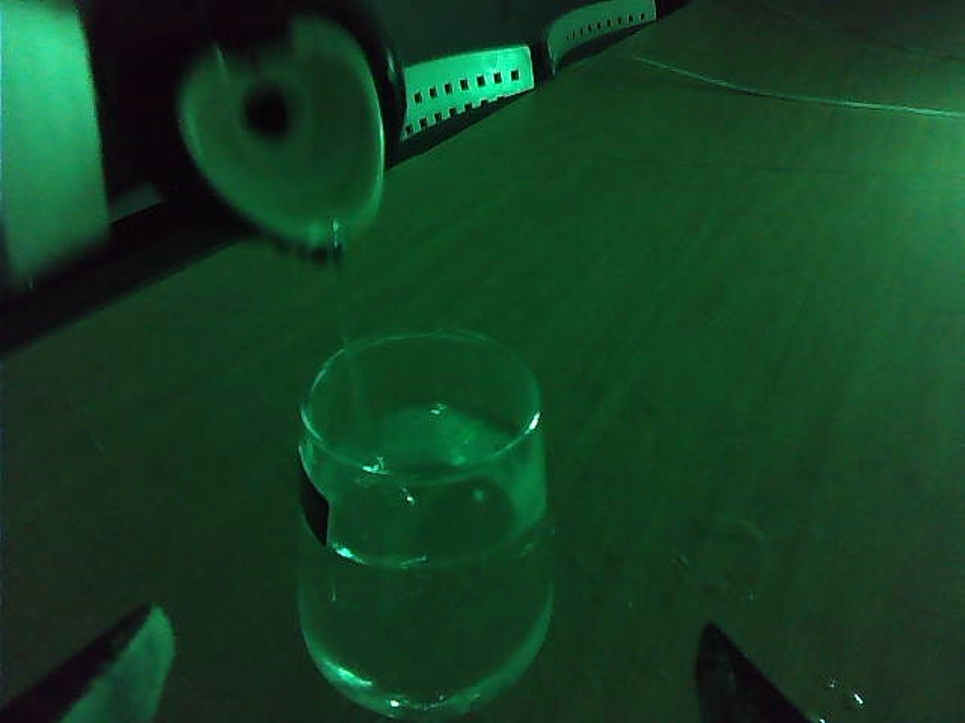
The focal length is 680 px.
The separation between the fingertips and the black thermos cup at (279, 128) measures 112mm.
